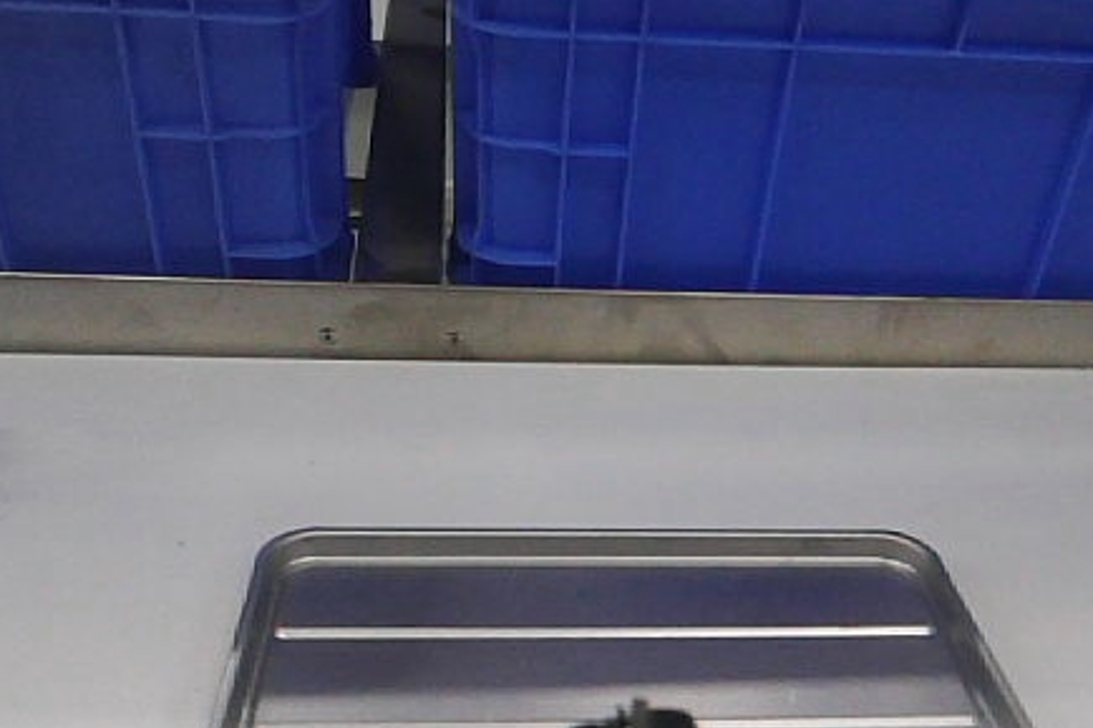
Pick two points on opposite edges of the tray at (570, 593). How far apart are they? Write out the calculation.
True span ≈ 24.3 cm
Opposite edges: (217, 699), (1016, 699)
Span in the image = 1016 − 217 = 799 px
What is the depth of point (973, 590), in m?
0.453
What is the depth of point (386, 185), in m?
0.642
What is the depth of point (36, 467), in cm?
47.8
